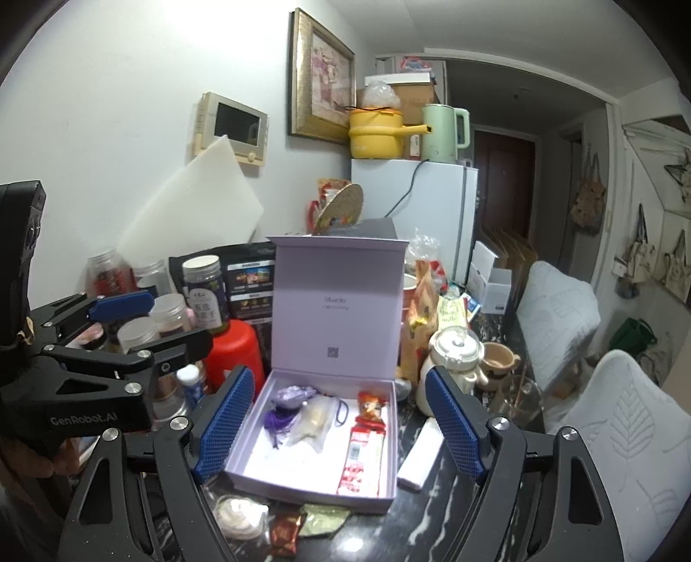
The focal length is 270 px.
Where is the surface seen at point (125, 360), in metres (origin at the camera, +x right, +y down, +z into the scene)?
(-0.094, 0.029, 0.086)

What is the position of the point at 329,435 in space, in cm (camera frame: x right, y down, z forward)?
(-1.7, 22.8, 39.0)

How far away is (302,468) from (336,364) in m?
0.186

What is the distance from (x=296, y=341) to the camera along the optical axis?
0.452m

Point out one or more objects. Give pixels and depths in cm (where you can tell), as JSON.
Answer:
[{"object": "clear pouch", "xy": [312, 421]}, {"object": "tabletop", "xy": [436, 514], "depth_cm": 25.3}, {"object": "purple tasselled sachet", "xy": [290, 395], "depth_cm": 41.3}]

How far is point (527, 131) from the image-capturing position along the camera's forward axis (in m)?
2.296

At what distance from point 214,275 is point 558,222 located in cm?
336.0

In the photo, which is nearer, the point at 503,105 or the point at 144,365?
the point at 144,365

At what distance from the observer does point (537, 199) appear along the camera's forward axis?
8.740ft

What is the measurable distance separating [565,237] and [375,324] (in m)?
2.962

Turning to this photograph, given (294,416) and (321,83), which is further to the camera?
(321,83)

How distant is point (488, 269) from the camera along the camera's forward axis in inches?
28.41

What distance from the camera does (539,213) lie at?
2.651 meters

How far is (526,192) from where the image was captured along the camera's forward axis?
9.122ft

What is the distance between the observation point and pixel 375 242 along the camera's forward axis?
1.307 ft

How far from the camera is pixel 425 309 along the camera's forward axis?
0.407 meters

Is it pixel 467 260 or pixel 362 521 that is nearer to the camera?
pixel 362 521

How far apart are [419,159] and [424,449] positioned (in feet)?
3.559
